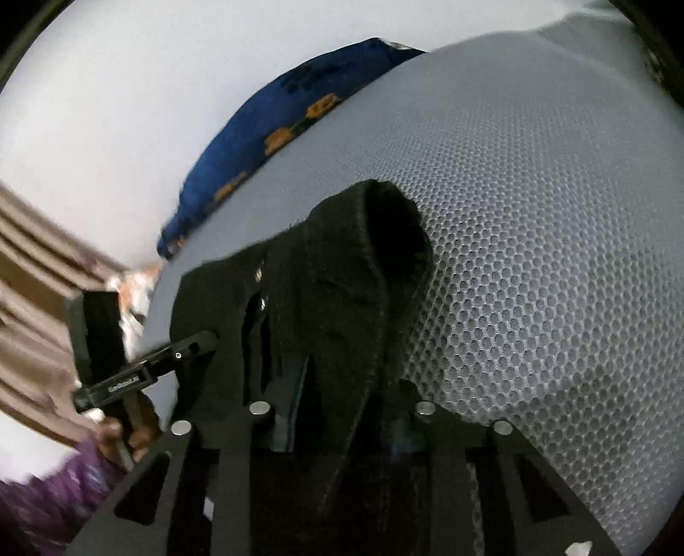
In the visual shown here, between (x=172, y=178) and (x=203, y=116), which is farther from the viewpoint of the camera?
(x=172, y=178)

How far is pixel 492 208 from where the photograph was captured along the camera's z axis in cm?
13.5

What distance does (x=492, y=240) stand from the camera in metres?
0.129

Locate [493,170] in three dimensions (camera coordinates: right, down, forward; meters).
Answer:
(0.104, -0.082, 0.142)

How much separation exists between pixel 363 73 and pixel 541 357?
432 mm

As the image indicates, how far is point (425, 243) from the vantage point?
13.7cm

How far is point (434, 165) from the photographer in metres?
0.178

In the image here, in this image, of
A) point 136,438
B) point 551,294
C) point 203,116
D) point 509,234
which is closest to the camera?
point 551,294

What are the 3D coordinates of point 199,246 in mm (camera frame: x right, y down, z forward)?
(-298, -98, 505)

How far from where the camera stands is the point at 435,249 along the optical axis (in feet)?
0.495

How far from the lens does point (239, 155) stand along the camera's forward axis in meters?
0.429

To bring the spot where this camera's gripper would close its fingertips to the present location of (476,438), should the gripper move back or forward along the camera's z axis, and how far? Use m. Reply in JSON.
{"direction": "back", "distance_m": 0.067}

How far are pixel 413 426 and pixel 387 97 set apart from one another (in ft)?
1.169

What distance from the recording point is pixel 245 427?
0.069 meters

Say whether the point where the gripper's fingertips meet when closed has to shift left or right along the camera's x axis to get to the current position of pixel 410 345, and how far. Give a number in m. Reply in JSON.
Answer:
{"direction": "right", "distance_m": 0.037}

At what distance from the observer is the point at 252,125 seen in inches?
15.19

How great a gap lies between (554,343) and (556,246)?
51 mm

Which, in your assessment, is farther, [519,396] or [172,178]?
[172,178]

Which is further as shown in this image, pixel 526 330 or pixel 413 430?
pixel 526 330

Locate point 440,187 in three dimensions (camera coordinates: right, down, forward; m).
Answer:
(0.072, -0.073, 0.166)

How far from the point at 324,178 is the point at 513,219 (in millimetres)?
205

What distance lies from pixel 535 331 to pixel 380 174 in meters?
0.178

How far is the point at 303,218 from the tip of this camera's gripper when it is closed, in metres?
0.177

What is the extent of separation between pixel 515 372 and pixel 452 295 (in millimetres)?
53

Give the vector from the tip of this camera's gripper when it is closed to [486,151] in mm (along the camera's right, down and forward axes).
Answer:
(106, -139, 22)

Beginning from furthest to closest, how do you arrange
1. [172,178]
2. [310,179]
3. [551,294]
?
[172,178] > [310,179] > [551,294]

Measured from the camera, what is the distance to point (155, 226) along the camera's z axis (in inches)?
29.32
